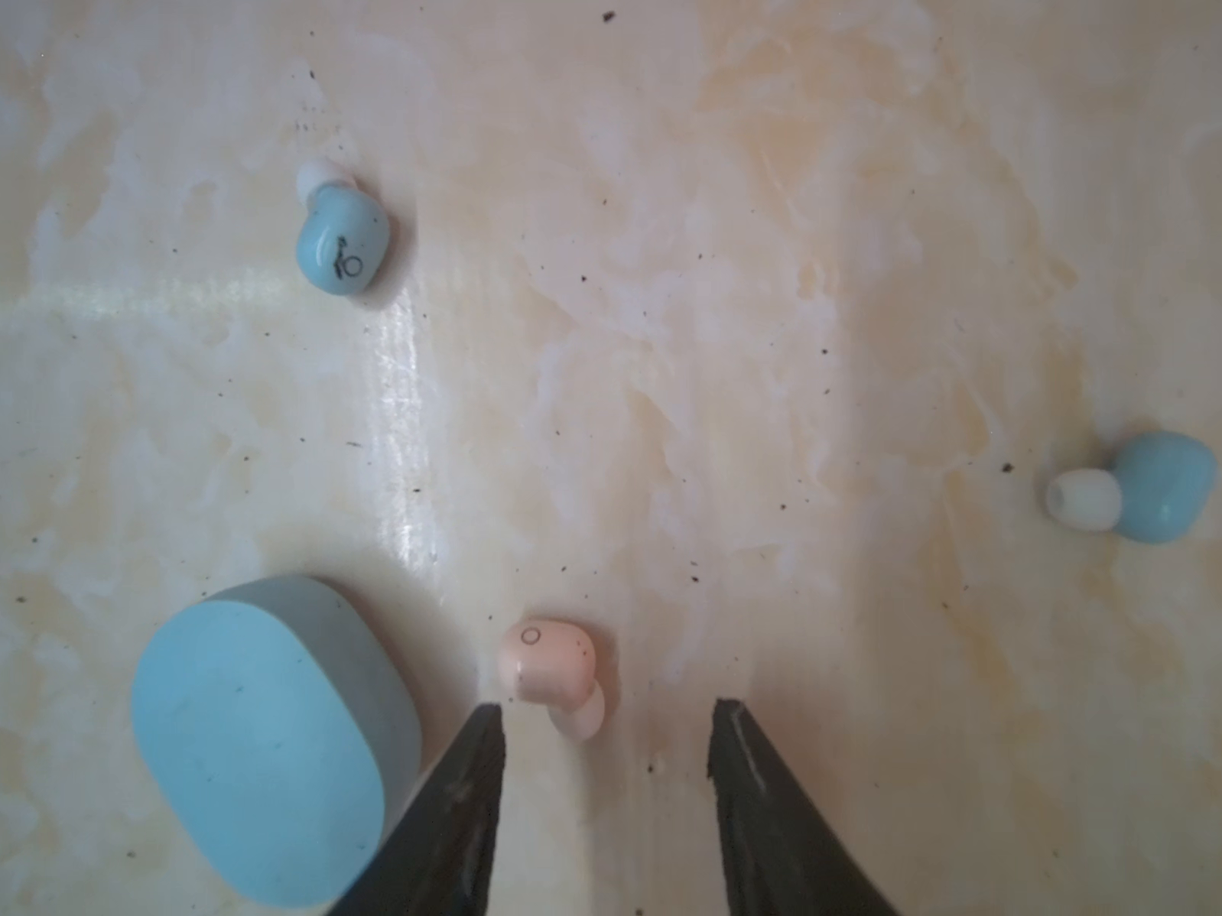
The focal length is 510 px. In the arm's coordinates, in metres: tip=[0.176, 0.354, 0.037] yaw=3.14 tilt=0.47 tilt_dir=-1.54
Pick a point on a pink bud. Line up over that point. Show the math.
Pink bud: pixel (548, 663)
Going straight down, the gripper lands at: (607, 677)
Error right in the picture: about -0.013 m
Error up in the picture: about 0.006 m
Picture right, in the arm's axes = (cos(yaw), sin(yaw)) = (cos(3.14), sin(3.14)) = (-1.000, 0.002)
Picture up, in the arm's axes = (-sin(yaw), cos(yaw)) = (-0.002, -1.000)
Move = error right * picture right + error up * picture up = -0.013 * (-1.000, 0.002) + 0.006 * (-0.002, -1.000) = (0.013, -0.006) m
Target = tip + move = (0.176, 0.354) + (0.013, -0.006) = (0.189, 0.348) m
Length of the move = sqrt(0.013^2 + (-0.006)^2) = 0.014 m
Lined up already (within 0.02 m)? 0.014 < 0.02, so yes
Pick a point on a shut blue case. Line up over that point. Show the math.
Shut blue case: pixel (269, 738)
Going straight down, the gripper lands at: (607, 677)
Error right in the picture: about -0.063 m
Error up in the picture: about -0.002 m
Picture right, in the arm's axes = (cos(yaw), sin(yaw)) = (cos(3.14), sin(3.14)) = (-1.000, 0.002)
Picture up, in the arm's axes = (-sin(yaw), cos(yaw)) = (-0.002, -1.000)
Move = error right * picture right + error up * picture up = -0.063 * (-1.000, 0.002) + (-0.002) * (-0.002, -1.000) = (0.063, 0.002) m
Target = tip + move = (0.176, 0.354) + (0.063, 0.002) = (0.239, 0.356) m
Length of the move = sqrt(0.063^2 + 0.002^2) = 0.063 m
Lined up already (within 0.02 m)? 0.063 >= 0.02, so no
